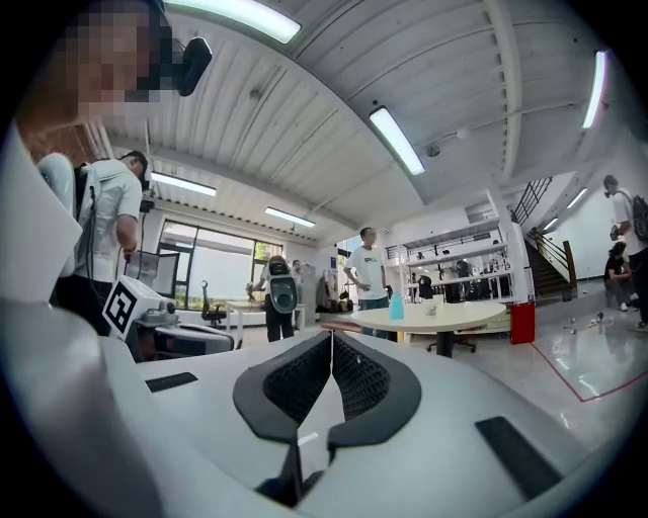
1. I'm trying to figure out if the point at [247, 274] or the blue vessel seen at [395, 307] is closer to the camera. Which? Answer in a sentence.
Looking at the point at [247, 274] and the blue vessel seen at [395, 307], the camera sits closer to the blue vessel seen at [395, 307].
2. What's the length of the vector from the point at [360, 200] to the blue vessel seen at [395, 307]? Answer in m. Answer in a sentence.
Between the point at [360, 200] and the blue vessel seen at [395, 307], the distance is 2.97 meters.
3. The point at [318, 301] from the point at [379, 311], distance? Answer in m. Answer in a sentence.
As the crow flies, the point at [318, 301] to the point at [379, 311] is 4.43 meters.
